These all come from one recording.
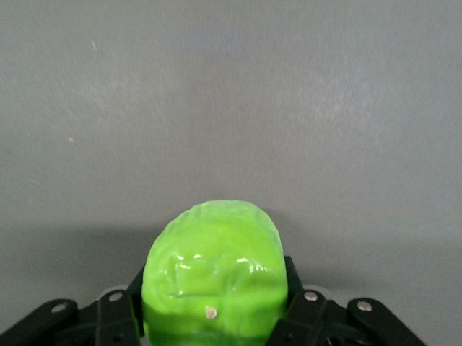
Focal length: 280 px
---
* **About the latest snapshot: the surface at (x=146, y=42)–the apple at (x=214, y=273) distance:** 15.7cm
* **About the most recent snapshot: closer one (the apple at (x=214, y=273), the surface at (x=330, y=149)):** The apple at (x=214, y=273)
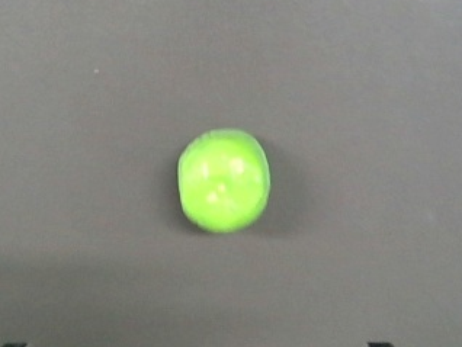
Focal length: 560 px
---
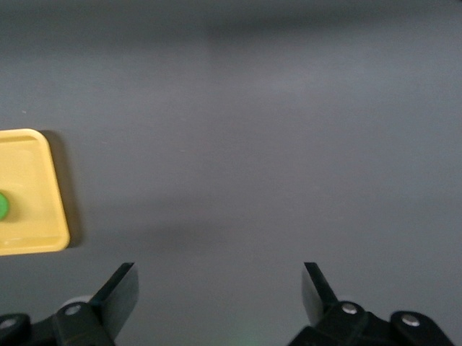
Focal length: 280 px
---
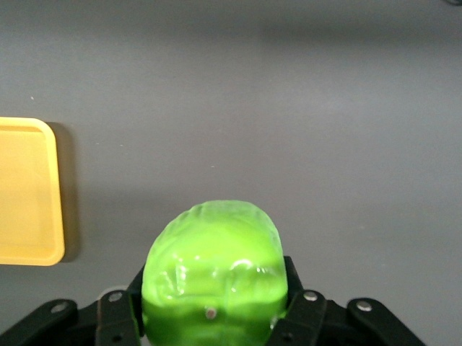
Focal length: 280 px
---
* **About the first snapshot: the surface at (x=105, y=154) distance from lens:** 18.7cm
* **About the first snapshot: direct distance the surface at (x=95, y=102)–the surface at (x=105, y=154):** 3.6cm
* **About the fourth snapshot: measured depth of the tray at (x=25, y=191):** 51.2cm
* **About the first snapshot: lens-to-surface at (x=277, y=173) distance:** 18.4cm
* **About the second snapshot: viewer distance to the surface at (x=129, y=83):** 45.5cm
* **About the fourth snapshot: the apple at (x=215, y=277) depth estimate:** 11.1cm
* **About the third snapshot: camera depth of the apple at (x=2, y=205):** 59.9cm
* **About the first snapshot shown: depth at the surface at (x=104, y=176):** 18.6cm
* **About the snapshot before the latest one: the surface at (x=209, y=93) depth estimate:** 55.8cm
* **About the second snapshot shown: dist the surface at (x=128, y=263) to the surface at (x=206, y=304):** 7.4cm
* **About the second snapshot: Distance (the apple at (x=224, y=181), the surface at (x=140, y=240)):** 11.4cm
